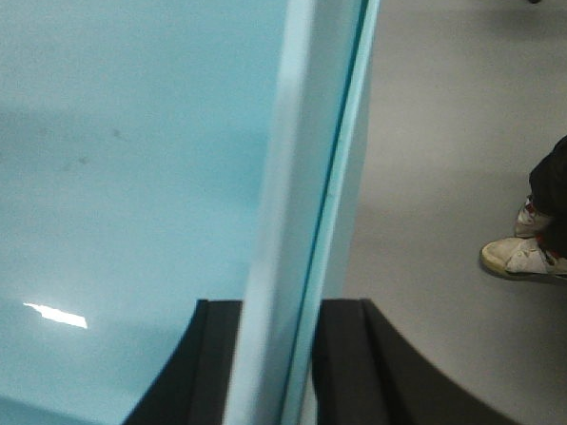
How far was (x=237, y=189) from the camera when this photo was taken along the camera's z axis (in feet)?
0.671

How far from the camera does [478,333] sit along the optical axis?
1061 millimetres

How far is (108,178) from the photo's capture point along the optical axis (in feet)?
0.685

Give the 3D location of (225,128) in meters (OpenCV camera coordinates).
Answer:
(-0.026, -0.037, 0.209)

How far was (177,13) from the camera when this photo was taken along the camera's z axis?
21.1 cm

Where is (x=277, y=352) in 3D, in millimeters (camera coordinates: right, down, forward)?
(-1, 28, 94)

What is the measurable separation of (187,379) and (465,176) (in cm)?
115.0

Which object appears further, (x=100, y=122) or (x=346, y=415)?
(x=100, y=122)

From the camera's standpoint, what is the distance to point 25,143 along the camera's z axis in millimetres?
222

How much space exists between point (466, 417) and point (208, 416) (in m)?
0.039

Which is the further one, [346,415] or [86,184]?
[86,184]

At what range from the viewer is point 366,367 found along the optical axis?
0.296 feet

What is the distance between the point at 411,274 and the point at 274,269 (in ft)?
3.649

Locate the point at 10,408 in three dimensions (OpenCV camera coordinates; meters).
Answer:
(-0.126, 0.091, 0.222)

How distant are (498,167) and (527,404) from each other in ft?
2.047

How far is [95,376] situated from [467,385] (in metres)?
1.117

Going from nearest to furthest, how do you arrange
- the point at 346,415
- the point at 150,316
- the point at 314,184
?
the point at 346,415, the point at 314,184, the point at 150,316

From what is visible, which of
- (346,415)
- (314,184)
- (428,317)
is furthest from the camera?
(428,317)

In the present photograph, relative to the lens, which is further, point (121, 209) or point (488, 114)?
point (488, 114)

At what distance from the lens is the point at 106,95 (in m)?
0.214

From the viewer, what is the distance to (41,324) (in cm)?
22.0

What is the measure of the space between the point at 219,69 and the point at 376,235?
45.30 inches

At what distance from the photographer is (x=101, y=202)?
0.210 m
